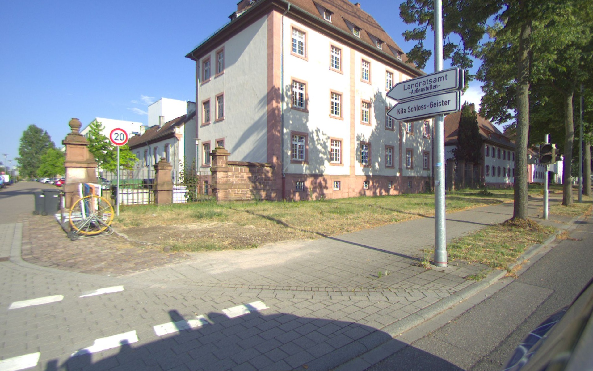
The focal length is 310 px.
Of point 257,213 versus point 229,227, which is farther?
point 257,213

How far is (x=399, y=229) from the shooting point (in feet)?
29.7

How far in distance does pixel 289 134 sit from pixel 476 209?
35.6ft

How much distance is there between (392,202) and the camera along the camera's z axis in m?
17.4

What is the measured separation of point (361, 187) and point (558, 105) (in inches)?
542

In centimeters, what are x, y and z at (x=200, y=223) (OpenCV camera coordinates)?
(-293, 127, 978)

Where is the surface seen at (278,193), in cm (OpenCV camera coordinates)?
(-85, 66, 1861)

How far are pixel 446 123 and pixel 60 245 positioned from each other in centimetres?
5610

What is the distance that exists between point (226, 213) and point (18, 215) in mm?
9063

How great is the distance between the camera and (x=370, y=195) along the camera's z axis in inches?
850

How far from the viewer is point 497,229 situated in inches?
355

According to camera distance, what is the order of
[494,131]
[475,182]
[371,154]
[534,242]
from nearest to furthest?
[534,242]
[371,154]
[475,182]
[494,131]

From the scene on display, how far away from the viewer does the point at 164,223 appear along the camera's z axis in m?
9.80

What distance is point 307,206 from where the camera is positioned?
14007 millimetres

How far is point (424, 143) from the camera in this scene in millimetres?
31994

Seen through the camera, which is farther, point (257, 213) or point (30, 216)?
point (30, 216)

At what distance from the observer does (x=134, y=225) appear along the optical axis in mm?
9551

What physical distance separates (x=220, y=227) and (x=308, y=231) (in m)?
2.64

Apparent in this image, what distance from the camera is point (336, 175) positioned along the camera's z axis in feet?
72.9

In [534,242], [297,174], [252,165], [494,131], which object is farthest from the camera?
[494,131]

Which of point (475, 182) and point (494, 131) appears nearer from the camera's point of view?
point (475, 182)

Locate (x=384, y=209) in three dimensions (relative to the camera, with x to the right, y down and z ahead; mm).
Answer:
(4003, 1151, 13349)

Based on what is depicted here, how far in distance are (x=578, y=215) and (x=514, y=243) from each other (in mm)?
9660
